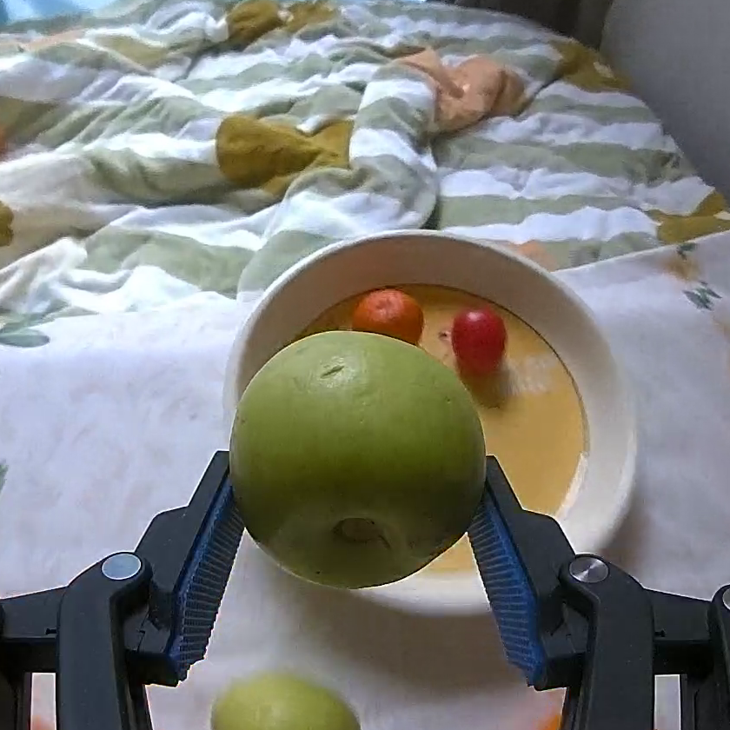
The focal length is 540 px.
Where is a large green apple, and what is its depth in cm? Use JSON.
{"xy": [358, 447], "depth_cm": 8.7}
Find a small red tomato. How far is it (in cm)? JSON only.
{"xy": [479, 333], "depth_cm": 26.5}
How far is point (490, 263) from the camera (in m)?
0.30
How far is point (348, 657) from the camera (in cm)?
19.6
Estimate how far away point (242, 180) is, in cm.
61.3
